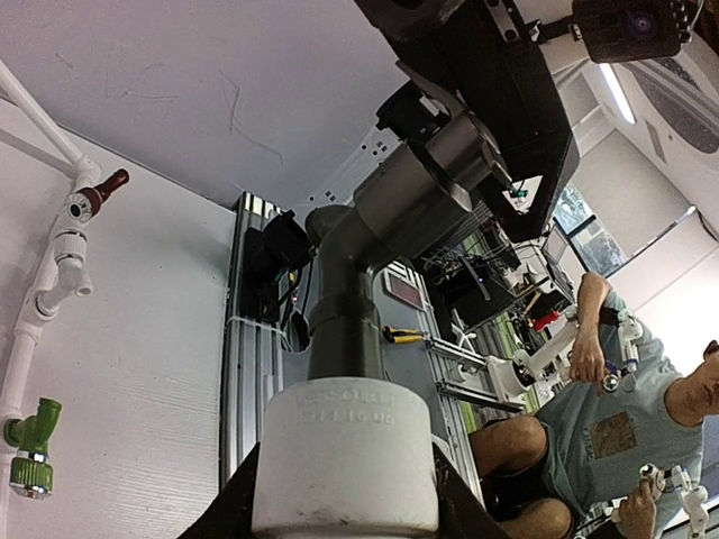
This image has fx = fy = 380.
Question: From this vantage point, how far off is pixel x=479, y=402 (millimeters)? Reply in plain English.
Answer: Depth: 914 mm.

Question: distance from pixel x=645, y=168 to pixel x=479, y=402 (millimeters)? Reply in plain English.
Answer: The distance is about 5302 mm.

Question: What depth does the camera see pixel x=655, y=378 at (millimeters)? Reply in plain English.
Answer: I'd say 753 mm.

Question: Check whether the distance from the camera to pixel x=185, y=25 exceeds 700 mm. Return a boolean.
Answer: false

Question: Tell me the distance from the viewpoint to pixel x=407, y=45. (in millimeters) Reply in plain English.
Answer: 168 mm, roughly.

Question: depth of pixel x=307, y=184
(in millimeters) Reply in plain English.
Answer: Looks like 776 mm.

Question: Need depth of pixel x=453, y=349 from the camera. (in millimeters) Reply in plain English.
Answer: It's about 963 mm away.

